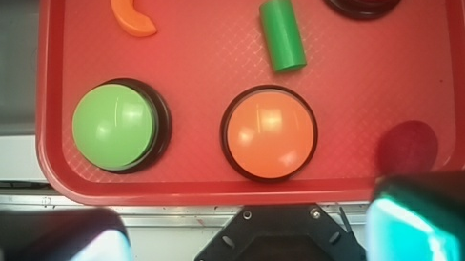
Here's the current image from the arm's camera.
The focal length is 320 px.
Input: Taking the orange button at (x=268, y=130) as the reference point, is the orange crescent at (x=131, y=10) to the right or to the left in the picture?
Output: Left.
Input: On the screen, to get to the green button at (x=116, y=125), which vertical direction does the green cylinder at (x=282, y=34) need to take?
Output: Down.
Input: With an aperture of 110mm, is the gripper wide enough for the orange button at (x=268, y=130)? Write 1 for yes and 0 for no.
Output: 1
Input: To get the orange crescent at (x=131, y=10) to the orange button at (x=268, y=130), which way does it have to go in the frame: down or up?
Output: Down.
